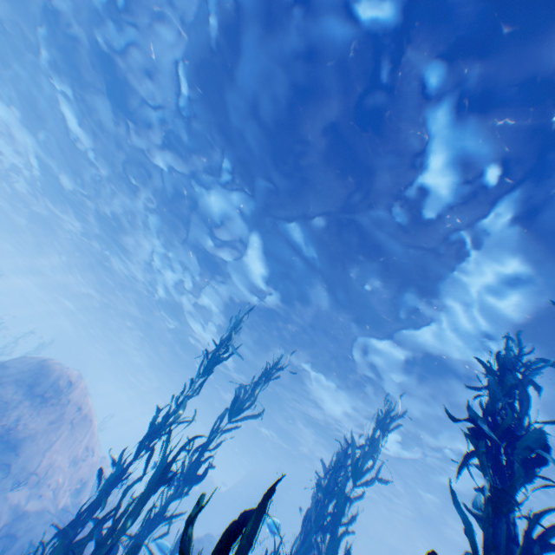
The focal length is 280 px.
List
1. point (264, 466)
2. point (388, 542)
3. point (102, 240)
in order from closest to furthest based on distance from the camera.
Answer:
point (102, 240) < point (388, 542) < point (264, 466)

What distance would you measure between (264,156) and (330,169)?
2.51 metres

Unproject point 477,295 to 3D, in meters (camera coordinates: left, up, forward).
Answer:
(-6.40, -0.57, 8.88)

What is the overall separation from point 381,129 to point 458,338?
7732 mm

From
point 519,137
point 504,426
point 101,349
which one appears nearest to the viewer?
point 504,426

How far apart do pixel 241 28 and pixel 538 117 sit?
790cm

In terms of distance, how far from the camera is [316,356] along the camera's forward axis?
49.9ft

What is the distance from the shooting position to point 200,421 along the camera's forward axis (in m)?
36.2

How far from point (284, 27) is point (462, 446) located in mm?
18104

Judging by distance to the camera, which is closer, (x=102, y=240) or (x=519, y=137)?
(x=519, y=137)

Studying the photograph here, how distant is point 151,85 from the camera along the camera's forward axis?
10648 millimetres

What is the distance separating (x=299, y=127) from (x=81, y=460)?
57.5 ft

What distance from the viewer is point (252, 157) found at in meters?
10.2

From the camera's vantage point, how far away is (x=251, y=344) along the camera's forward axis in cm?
1806

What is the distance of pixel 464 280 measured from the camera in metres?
8.83

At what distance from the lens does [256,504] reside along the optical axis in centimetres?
2669

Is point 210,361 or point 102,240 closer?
point 210,361

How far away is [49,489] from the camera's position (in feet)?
36.9

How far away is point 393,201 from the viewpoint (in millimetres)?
8570

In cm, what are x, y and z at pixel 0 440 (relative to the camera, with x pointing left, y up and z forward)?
(1063, -627, 1065)

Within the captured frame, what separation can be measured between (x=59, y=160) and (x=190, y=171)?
1125 centimetres

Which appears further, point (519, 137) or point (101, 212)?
point (101, 212)

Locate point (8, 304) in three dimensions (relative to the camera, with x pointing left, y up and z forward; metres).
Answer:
(64.47, -6.54, 66.44)
